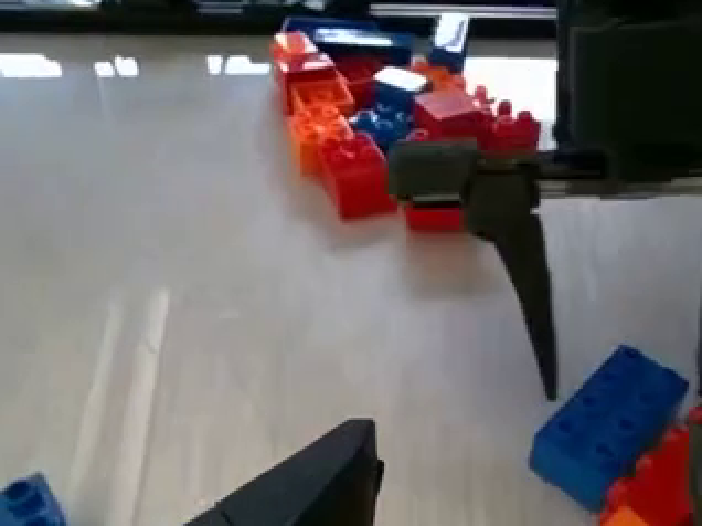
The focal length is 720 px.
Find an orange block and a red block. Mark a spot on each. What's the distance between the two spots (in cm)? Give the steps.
Orange block: at (316, 124), depth ≈ 39.7 cm
Red block: at (356, 164), depth ≈ 37.2 cm
Gap across the image ≈ 3.8 cm
Depth gap = 39.7 - 37.2 = 2.5 cm
Straight-line distance = √(gap across the image² + depth gap²) = √(3.8² + 2.5²) = 4.5 cm
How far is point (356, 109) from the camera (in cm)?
43.2
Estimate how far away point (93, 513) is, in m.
0.24
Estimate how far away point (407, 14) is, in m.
0.53
